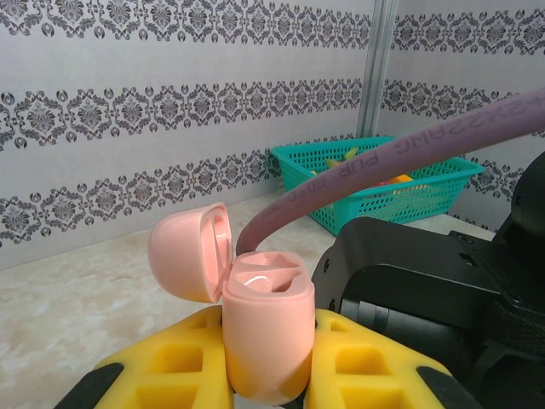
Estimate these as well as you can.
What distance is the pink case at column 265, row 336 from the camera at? 6.5 centimeters
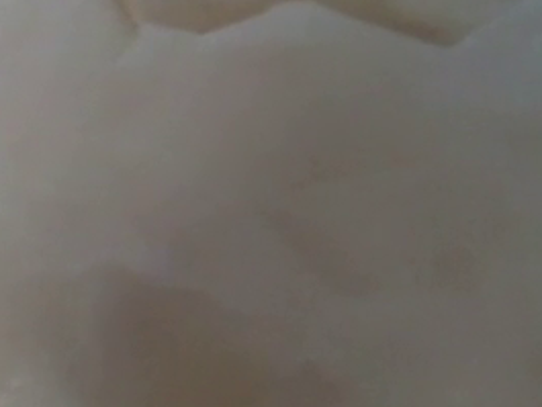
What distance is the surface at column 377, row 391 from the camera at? 9.3 centimeters
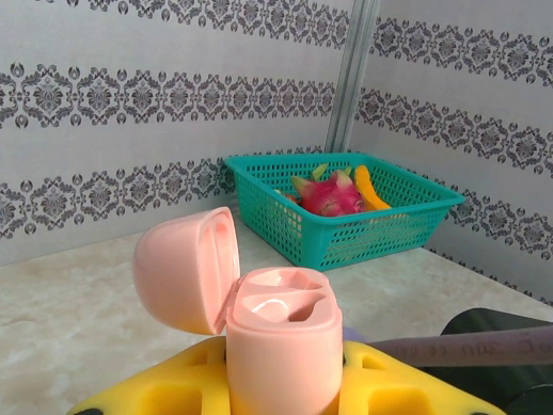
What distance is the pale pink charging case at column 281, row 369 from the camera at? 6.6 centimeters
